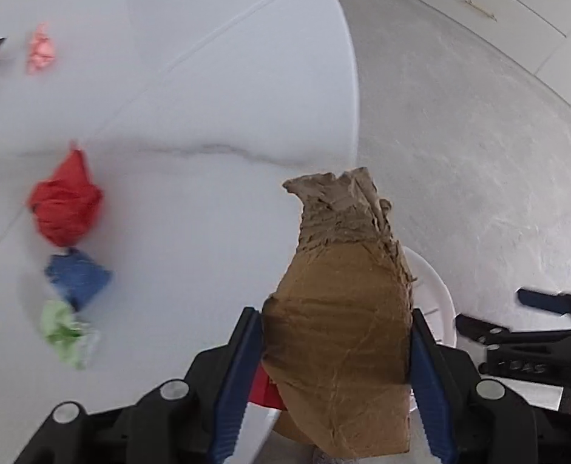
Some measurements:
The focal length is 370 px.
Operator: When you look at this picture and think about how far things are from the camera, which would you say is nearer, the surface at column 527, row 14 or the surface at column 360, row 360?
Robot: the surface at column 360, row 360
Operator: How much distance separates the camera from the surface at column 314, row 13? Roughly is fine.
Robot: around 14 inches
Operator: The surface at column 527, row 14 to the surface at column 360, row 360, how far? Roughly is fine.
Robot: around 73 inches
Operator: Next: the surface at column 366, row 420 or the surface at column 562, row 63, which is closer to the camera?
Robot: the surface at column 366, row 420
